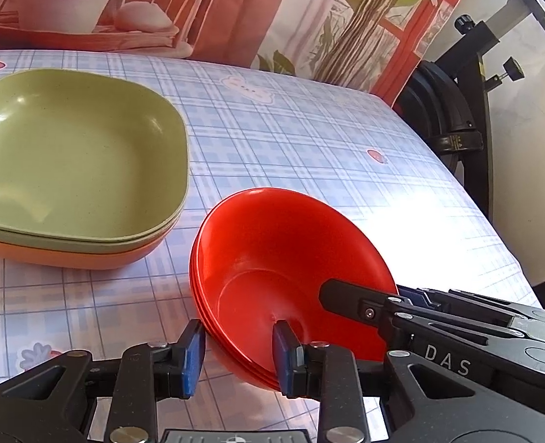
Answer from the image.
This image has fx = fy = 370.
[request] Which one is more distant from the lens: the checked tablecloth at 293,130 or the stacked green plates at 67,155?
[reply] checked tablecloth
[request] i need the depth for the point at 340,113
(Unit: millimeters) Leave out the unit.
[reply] 498
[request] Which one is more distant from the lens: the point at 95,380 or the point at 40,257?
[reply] point at 40,257
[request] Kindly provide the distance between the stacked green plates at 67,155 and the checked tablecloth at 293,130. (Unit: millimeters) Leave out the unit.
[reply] 251
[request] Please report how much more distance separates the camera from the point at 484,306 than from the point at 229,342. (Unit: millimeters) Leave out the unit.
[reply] 42
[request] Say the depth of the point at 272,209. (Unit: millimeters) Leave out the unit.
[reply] 206
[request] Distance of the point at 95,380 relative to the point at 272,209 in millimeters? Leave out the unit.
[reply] 141
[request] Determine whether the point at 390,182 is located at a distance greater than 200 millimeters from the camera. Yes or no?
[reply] Yes.
